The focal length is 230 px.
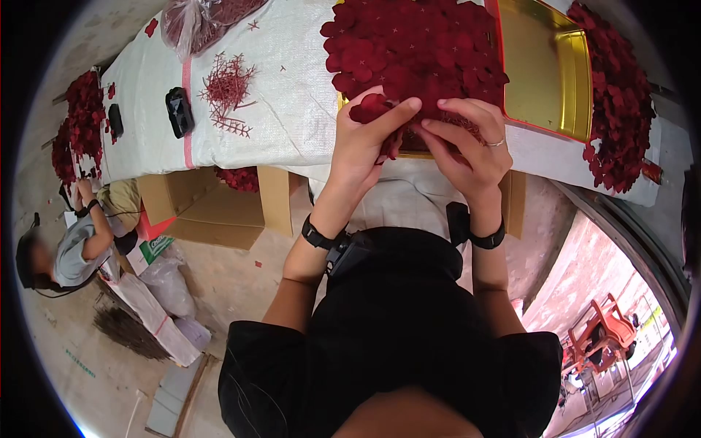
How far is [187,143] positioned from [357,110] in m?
0.397

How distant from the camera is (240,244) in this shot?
0.639 meters

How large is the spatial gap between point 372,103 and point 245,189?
90.6 centimetres

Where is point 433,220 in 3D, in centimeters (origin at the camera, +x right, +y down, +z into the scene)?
(13.7, -0.2, 38.6)

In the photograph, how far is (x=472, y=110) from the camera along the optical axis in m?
0.153

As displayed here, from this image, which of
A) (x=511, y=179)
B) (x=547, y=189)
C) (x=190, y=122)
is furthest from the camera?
(x=547, y=189)

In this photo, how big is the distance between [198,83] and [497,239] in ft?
1.959

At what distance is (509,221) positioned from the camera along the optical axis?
0.705 m

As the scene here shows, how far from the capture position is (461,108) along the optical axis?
158 millimetres

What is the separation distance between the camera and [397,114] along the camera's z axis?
7.32 inches

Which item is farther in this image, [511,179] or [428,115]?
[511,179]

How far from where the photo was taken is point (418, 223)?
38.0 centimetres

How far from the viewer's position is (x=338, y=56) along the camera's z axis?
0.784ft

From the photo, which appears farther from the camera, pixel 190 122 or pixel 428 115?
pixel 190 122

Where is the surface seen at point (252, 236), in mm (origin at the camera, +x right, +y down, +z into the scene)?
(-342, 46, 680)

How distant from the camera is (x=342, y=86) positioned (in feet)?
0.848

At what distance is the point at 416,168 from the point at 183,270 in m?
1.972

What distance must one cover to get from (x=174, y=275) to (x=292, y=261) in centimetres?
169.6

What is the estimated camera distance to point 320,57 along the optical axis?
0.283 metres

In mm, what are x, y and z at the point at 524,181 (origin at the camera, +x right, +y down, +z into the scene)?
(535, -129, 565)

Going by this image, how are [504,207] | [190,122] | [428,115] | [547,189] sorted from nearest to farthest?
[428,115], [190,122], [504,207], [547,189]

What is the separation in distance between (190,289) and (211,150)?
184.3cm

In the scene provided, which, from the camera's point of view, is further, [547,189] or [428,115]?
[547,189]
